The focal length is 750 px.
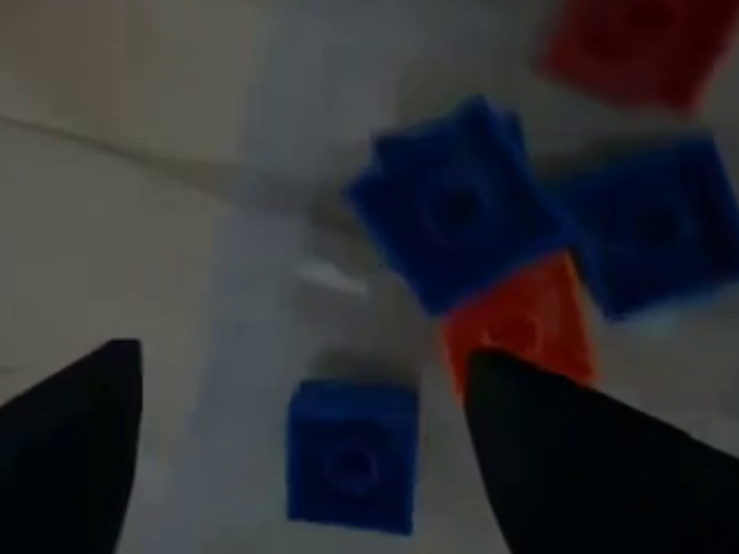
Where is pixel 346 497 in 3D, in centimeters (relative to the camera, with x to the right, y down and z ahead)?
(-0.7, 5.7, 19.7)

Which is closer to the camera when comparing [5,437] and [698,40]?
[5,437]

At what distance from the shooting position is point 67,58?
19.8 cm

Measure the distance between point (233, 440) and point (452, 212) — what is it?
107 millimetres

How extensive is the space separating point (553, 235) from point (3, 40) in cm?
15.9

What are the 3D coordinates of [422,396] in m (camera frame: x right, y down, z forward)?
(0.013, 0.033, 0.212)

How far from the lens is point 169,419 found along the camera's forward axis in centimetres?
22.1

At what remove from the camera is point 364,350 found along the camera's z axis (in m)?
0.210

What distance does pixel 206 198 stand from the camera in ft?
0.670

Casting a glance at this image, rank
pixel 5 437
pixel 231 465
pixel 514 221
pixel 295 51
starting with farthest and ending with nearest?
pixel 231 465, pixel 295 51, pixel 514 221, pixel 5 437

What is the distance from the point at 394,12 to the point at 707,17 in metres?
0.069

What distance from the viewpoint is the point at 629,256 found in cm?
17.5

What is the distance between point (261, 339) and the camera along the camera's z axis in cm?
21.2

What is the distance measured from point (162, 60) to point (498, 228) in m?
0.105

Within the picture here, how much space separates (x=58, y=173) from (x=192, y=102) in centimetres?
4.6

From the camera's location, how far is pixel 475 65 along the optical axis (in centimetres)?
19.1

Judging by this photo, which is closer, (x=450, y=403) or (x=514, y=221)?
(x=514, y=221)

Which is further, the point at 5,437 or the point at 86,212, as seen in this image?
the point at 86,212

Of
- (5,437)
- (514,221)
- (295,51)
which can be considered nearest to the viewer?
(5,437)

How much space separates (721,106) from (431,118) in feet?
0.218

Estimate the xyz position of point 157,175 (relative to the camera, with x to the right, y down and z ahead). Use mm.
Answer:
(-60, -29, 204)

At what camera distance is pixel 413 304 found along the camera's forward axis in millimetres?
206

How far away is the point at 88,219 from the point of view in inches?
8.21
